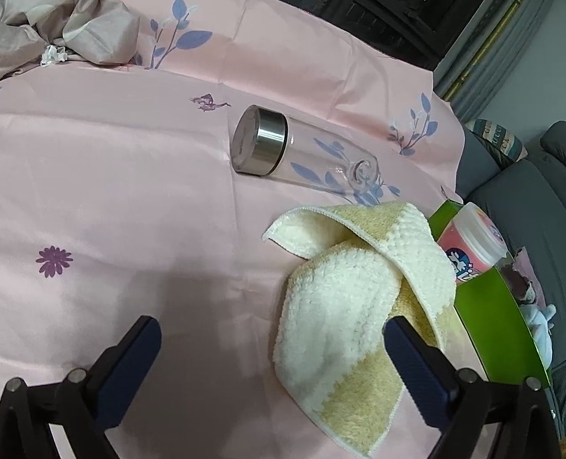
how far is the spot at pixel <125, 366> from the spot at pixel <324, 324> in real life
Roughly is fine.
Around 118 mm.
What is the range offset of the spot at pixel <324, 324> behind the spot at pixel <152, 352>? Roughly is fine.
Around 67 mm, I think.
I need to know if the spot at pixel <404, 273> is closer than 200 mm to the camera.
yes
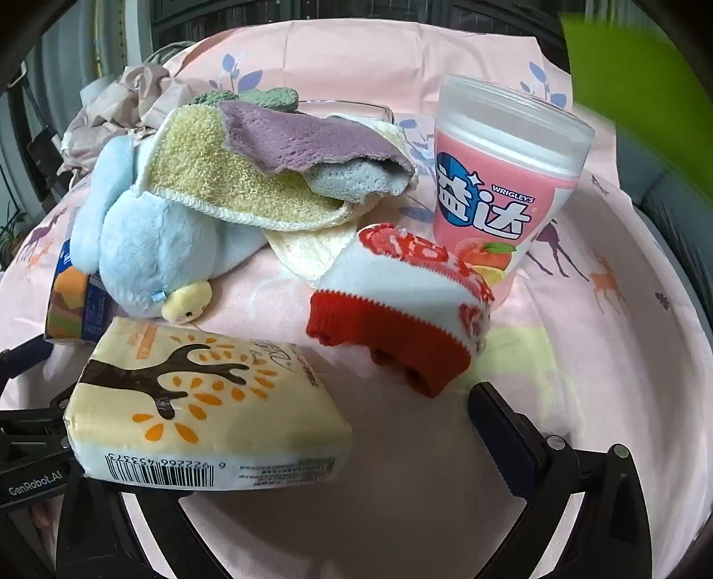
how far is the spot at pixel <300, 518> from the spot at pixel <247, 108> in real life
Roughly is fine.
Around 179 mm.
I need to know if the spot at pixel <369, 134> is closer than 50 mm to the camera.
no
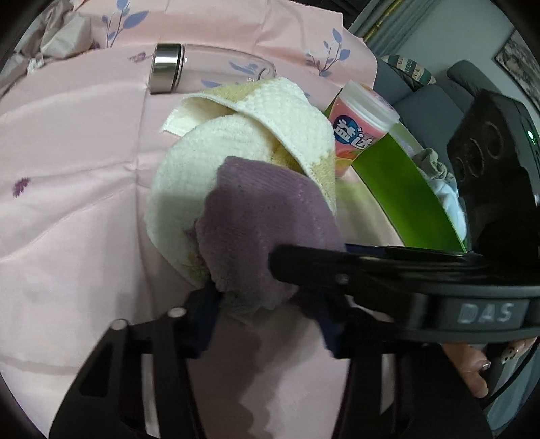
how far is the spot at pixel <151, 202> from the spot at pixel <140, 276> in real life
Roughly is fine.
Around 47 mm.
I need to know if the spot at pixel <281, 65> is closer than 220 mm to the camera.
no
